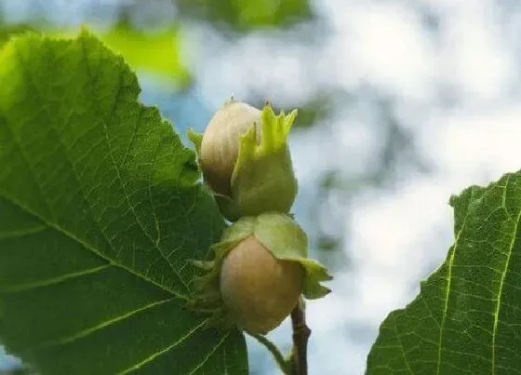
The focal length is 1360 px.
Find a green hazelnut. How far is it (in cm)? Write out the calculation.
Location: (259, 274)
Edges: (205, 309), (307, 240)
Apparent size = sqrt((307 - 205)^2 + (309 - 240)^2) = 123 px
Real size ≈ 2.5 cm
Distance = focal length * real size / apparent size = 1360 * 2.5 / 123 = 27.6 cm
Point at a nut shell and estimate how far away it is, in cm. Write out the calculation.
Location: (259, 286)
Edges: (241, 241), (274, 328)
Apparent size = sqrt((274 - 241)^2 + (328 - 241)^2) = 93 px
Real size ≈ 1.9 cm
Distance = focal length * real size / apparent size = 1360 * 1.9 / 93 = 27.8 cm
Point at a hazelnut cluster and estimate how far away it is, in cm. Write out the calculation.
Location: (256, 219)
Edges: (243, 103), (265, 332)
Apparent size = sqrt((265 - 243)^2 + (332 - 103)^2) = 230 px
Real size ≈ 4.7 cm
Distance = focal length * real size / apparent size = 1360 * 4.7 / 230 = 27.8 cm
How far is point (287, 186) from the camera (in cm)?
28.4
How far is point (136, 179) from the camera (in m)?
0.28
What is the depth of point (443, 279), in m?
0.29
